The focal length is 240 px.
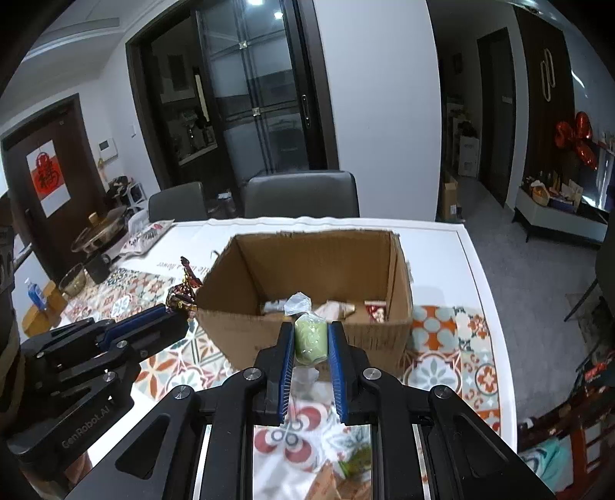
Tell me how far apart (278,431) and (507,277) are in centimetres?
170.6

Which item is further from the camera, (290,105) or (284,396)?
(290,105)

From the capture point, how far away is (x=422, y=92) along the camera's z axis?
86.8 cm

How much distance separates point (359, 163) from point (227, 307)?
118.5cm

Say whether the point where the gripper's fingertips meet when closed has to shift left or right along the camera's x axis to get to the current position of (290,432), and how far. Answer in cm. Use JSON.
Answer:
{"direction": "left", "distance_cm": 2.7}

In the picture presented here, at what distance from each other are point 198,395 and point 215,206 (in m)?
2.470

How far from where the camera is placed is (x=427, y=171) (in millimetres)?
1143

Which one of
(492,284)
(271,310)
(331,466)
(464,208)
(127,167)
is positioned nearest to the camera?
(331,466)

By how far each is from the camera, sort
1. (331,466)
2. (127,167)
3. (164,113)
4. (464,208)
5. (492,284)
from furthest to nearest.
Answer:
1. (464,208)
2. (127,167)
3. (164,113)
4. (492,284)
5. (331,466)

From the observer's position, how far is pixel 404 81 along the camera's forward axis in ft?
2.806

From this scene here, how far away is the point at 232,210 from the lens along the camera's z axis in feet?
7.844

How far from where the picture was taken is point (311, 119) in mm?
1201

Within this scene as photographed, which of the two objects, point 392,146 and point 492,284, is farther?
point 492,284

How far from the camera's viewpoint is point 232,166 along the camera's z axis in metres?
1.569

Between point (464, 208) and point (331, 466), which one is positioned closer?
point (331, 466)

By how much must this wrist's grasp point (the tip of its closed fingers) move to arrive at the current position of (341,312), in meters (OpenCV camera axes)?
(0.045, 0.035, 0.219)

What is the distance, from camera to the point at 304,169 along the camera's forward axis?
1456 mm

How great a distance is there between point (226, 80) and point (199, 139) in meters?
1.830

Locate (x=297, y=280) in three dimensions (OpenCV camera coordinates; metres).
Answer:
(-0.021, 0.024, 0.372)

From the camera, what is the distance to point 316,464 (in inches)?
8.19

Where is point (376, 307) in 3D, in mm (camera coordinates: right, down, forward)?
(101, 65, 353)

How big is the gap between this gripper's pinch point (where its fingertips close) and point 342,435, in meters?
0.206

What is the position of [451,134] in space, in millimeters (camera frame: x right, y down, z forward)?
(2051, -1916, 2648)

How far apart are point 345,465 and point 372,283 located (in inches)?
10.10

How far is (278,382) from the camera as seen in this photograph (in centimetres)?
7.3

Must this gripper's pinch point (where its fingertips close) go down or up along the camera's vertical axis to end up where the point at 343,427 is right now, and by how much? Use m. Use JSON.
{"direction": "down", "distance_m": 0.166}

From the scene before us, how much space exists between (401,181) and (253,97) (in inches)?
41.58
